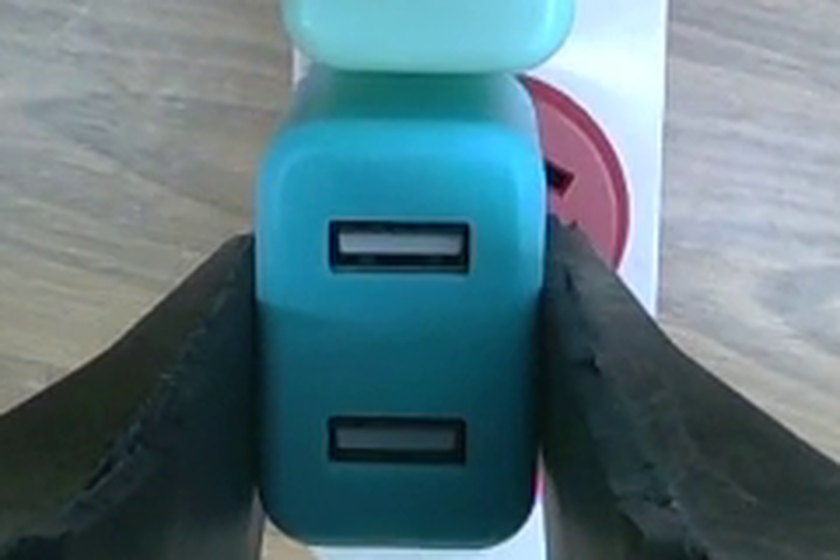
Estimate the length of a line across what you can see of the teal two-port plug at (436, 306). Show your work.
Real size ~ 2.4 cm
Edges: (260, 306), (537, 306)
Size in pixels = 537 - 260 = 277 px
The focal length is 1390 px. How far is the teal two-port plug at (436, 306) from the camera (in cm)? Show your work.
Depth = focal length * real size / size in pixels = 1390 * 2.4 / 277 = 12.0 cm
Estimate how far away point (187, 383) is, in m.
0.104
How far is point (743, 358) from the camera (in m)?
0.240
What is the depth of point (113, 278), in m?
0.233
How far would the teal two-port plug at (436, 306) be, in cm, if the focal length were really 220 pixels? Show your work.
Depth = focal length * real size / size in pixels = 220 * 2.4 / 277 = 1.9 cm
